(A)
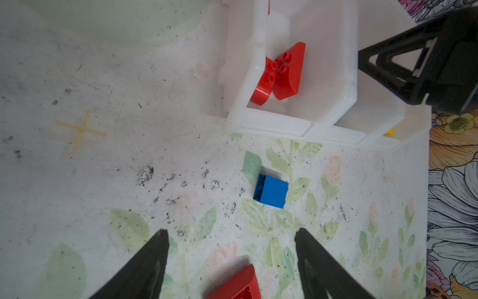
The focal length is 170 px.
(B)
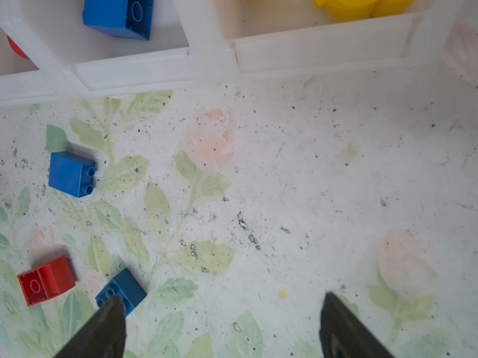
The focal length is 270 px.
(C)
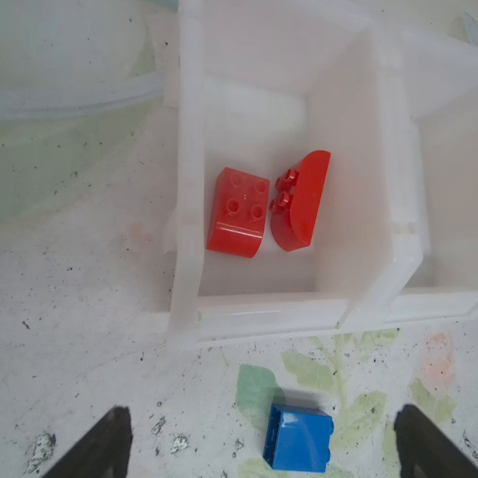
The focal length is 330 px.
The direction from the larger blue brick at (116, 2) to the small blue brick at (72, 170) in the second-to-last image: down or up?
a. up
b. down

b

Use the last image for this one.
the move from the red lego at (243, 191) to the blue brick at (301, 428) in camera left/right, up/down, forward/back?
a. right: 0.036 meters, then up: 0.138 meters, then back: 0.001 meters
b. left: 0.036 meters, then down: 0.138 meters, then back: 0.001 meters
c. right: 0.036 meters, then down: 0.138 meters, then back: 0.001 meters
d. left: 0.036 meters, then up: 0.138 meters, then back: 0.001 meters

c

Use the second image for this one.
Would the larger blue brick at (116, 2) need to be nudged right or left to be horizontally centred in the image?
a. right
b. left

a

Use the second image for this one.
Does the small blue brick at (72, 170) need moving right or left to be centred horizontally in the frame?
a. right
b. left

a

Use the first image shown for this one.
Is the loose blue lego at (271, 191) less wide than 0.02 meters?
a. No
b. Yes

a

